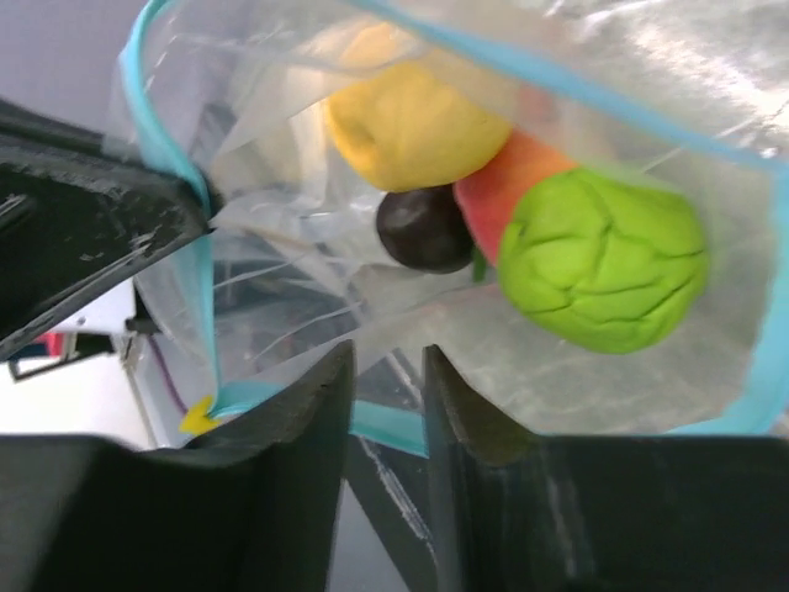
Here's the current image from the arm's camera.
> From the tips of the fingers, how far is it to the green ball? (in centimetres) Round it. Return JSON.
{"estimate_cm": 8}
